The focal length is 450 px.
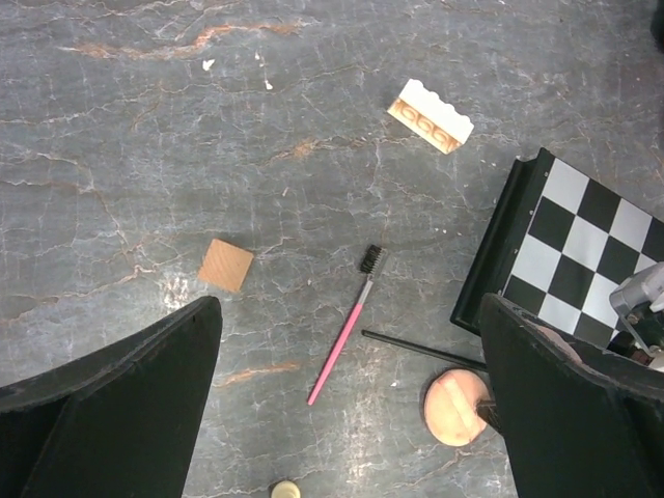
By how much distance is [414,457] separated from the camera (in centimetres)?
35.6

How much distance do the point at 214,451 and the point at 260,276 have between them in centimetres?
13.1

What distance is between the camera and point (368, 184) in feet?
1.20

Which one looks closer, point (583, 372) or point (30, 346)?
point (583, 372)

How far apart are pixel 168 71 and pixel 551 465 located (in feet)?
1.15

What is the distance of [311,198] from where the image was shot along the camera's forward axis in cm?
35.6

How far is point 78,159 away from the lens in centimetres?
32.5

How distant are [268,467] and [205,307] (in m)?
0.25

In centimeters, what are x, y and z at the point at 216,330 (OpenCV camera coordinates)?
(-3.7, 2.6, 14.5)

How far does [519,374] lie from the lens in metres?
0.11

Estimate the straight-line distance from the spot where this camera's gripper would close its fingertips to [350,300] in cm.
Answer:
20.8

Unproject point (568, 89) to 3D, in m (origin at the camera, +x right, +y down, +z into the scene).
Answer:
(0.223, -0.151, 0.411)

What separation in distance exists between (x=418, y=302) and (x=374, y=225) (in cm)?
7.3

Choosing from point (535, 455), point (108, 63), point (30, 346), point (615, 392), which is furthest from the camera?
point (108, 63)

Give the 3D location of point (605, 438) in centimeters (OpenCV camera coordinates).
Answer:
(4.6, 3.2, 7.3)

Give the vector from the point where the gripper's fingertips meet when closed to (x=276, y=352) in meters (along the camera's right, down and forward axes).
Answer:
(-0.047, 0.059, 0.193)

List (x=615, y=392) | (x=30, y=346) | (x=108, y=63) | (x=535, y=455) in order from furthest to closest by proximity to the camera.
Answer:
(x=108, y=63)
(x=30, y=346)
(x=535, y=455)
(x=615, y=392)

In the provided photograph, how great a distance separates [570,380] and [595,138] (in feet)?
1.34

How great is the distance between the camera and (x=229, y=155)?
34.6 centimetres

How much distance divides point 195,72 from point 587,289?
0.36 m

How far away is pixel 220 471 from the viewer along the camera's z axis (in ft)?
1.08

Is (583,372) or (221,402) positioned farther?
(221,402)

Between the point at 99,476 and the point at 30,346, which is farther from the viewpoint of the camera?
the point at 30,346

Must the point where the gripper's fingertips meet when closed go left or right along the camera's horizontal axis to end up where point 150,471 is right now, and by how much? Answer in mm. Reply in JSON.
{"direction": "left", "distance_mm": 45}

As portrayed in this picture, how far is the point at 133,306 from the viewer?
1.067 ft

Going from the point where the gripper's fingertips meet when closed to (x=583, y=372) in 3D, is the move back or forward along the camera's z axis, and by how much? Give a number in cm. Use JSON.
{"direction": "back", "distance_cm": 6.8}

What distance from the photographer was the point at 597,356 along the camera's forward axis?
90 mm
